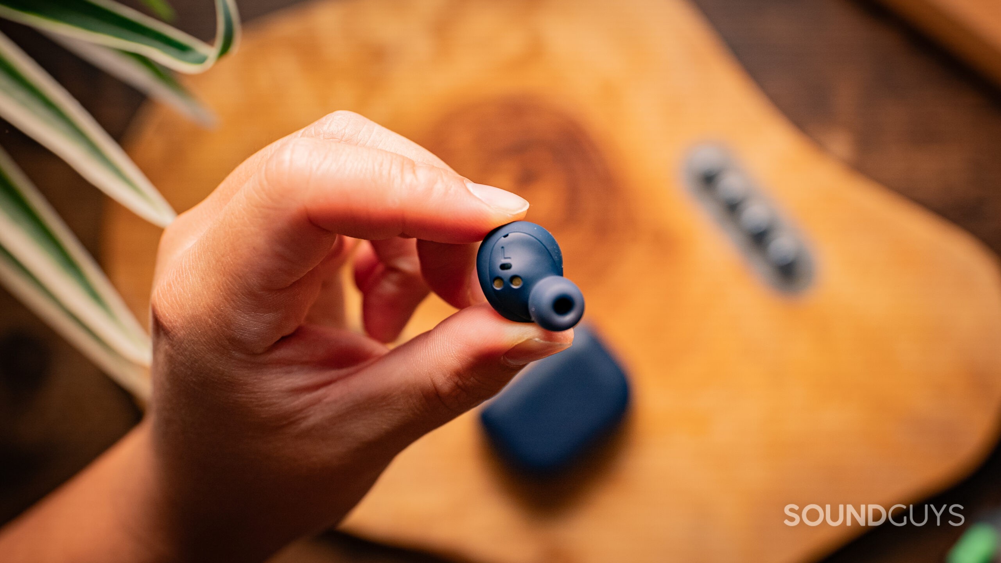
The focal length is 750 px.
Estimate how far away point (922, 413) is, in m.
0.25
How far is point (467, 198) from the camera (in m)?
0.15
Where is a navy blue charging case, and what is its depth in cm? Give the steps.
Position in the image: (558, 407)
Edges: (501, 454), (615, 361)
Apparent size = √((615 − 501)² + (454 − 361)²) = 147 px
Physical size ≈ 4.8 cm
Depth = focal length × physical size / apparent size = 750 × 4.8 / 147 = 24.5 cm
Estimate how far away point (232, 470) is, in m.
0.18
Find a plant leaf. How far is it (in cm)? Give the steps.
Position in the image: (139, 75)
Edges: (49, 33), (213, 117)
Apparent size = √((213 − 49)² + (117 − 33)²) = 184 px
Physical size ≈ 5.9 cm
Depth = focal length × physical size / apparent size = 750 × 5.9 / 184 = 24.0 cm
